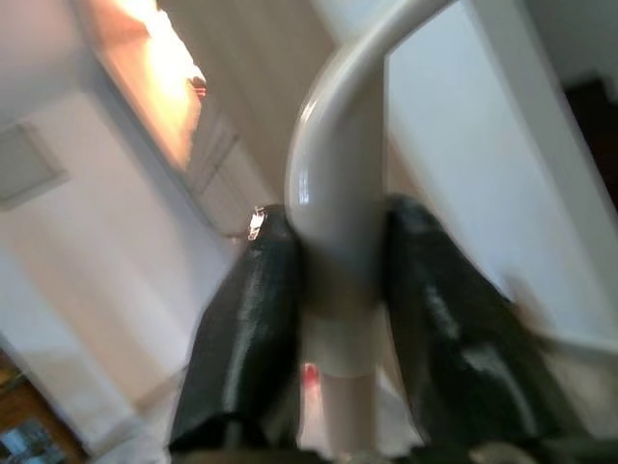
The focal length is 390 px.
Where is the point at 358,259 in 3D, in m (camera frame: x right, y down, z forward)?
(0.010, 0.007, 0.082)

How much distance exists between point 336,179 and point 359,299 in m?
0.03

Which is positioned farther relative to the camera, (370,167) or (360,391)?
(360,391)

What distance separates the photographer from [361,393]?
0.344 ft

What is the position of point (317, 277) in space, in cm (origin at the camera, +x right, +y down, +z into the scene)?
(0.2, 1.1, 8.3)

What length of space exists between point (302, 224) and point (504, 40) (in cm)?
97.2

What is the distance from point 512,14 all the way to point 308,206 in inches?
39.94

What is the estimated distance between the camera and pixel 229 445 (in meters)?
0.07

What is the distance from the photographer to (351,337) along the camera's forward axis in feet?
0.30

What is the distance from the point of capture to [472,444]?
75mm

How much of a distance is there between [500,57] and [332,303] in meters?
0.95

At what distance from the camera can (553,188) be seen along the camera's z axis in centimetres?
88.9

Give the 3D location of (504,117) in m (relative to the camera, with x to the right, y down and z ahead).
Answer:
(0.452, -0.249, 0.899)

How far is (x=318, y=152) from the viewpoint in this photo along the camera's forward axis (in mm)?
73

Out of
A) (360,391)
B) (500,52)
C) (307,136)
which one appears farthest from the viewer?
(500,52)

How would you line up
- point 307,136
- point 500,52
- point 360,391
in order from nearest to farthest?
1. point 307,136
2. point 360,391
3. point 500,52

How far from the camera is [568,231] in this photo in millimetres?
913

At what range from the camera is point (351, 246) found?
0.264 feet

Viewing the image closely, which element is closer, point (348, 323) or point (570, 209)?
point (348, 323)

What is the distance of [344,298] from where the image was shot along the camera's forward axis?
8.6 cm

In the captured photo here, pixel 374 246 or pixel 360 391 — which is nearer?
pixel 374 246

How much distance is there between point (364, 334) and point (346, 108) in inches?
2.09

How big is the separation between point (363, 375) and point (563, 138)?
0.99 m
